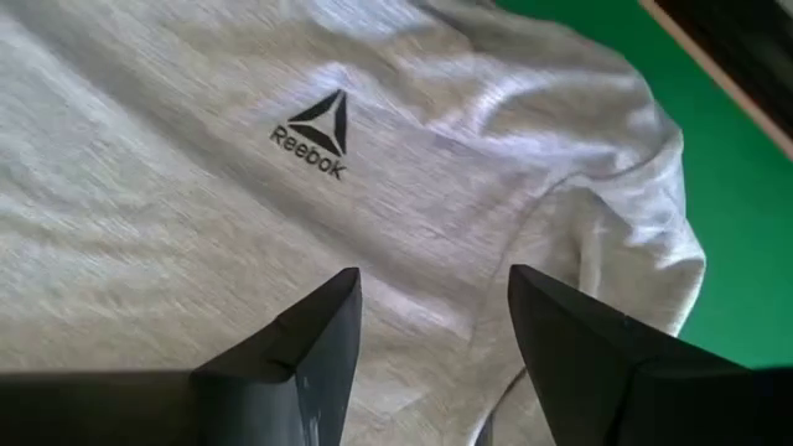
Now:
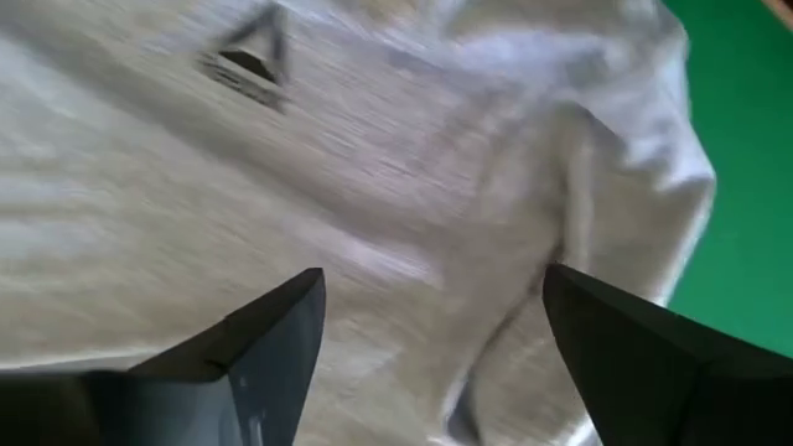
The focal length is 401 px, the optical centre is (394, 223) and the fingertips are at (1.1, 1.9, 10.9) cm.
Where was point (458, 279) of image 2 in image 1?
[484, 331]
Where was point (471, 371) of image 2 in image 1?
[491, 414]
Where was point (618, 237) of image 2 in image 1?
[623, 303]
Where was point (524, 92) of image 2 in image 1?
[547, 175]
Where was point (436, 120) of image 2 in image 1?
[471, 194]
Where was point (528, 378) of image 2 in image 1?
[539, 424]
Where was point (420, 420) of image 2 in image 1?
out of view
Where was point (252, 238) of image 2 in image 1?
[305, 284]
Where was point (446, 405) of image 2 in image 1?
[469, 444]
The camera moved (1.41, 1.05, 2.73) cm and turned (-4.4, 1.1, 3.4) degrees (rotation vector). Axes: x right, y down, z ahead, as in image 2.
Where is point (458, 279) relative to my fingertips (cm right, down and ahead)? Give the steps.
Match in image 1: (484, 331)
Lens distortion: small
Corrected for the turn = (484, 331) rotated by (4.4, -1.1, -3.4) degrees = (480, 293)
Parallax in x = 480 - 458 = 22 px
Pixels from centre = 480 - 394 = 86 px
Depth = (focal length × move right - pixels from centre × move ahead) / parallax = (401 × 1.41 - 86 × 2.73) / 22 = (565.41 - 234.78) / 22 = 330.63 / 22 = 15.0 cm
Right of the camera = (x - centre x) × depth / focal length = (458 - 394) × 15.0 / 401 = 2.4 cm
Down from the camera = (y - centre y) × depth / focal length = (279 - 223) × 15.0 / 401 = 2.1 cm
From the fingertips = (right, down, depth) - fingertips = (2.4, 2.1, 15.0) - (1.1, 1.9, 10.9) = (1.3, 0.2, 4.1) cm
Is that point where the fingertips would close? no
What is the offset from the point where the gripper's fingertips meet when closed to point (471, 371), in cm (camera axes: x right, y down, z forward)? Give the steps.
Match in image 1: (491, 414)
Lens distortion: small
Corrected for the turn = (491, 414) rotated by (4.4, -1.1, -3.4) degrees = (490, 371)
Parallax in x = 490 - 471 = 19 px
Pixels from centre = 490 - 394 = 96 px
Depth = (focal length × move right - pixels from centre × move ahead) / parallax = (401 × 1.41 - 96 × 2.73) / 19 = (565.41 - 262.08) / 19 = 303.33 / 19 = 16.0 cm
Right of the camera = (x - centre x) × depth / focal length = (471 - 394) × 16.0 / 401 = 3.1 cm
Down from the camera = (y - centre y) × depth / focal length = (371 - 223) × 16.0 / 401 = 5.9 cm
From the fingertips = (right, down, depth) - fingertips = (3.1, 5.9, 16.0) - (1.1, 1.9, 10.9) = (2.0, 4.0, 5.1) cm
Is that point where the fingertips would close? no
